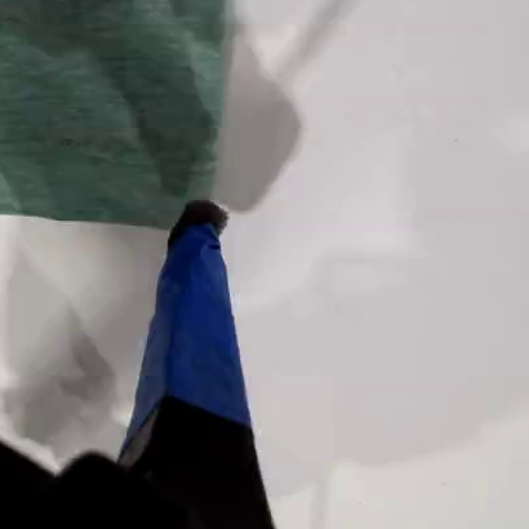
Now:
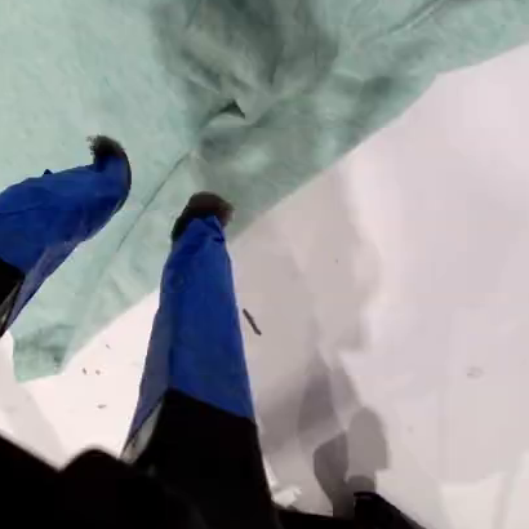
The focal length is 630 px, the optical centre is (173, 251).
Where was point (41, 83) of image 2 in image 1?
out of view
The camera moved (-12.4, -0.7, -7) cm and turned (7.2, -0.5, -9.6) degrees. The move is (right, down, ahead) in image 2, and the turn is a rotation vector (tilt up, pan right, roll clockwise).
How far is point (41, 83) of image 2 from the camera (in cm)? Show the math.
In image 1: out of view, so can't triangulate
Estimated depth ~ 28.9 cm
